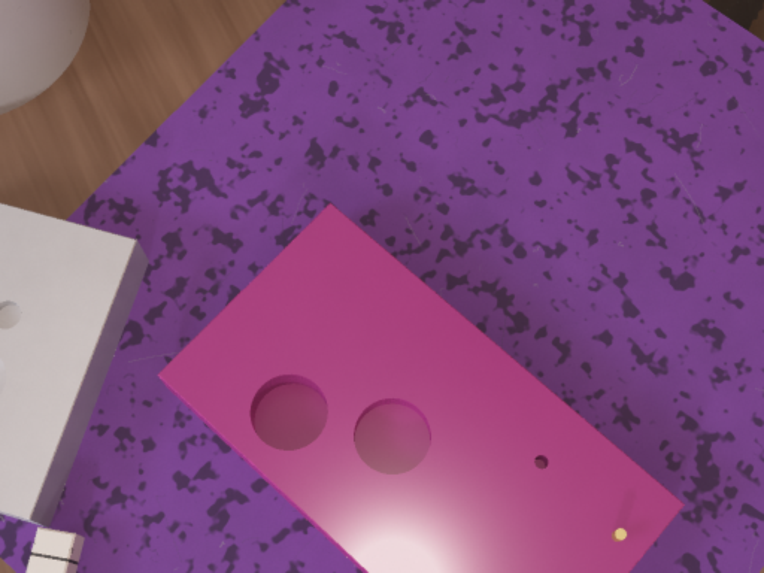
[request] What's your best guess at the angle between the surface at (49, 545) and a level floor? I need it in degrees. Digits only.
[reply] 0
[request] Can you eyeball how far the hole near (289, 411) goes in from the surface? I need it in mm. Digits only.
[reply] 16
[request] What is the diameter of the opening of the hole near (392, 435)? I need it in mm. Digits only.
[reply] 31
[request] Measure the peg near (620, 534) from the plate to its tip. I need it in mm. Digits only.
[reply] 7
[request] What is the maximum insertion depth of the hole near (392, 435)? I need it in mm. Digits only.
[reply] 11
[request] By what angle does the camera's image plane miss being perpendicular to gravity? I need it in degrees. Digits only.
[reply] 19
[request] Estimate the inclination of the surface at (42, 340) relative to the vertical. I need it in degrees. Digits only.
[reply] 90
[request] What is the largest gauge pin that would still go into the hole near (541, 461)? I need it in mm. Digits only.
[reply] 6
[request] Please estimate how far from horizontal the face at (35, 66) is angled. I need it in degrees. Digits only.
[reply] 87
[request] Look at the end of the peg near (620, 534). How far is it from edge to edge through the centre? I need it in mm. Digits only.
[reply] 4
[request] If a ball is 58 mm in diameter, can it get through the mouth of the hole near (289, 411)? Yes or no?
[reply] no
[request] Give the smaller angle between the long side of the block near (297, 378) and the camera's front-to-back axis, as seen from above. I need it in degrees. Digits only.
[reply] 48
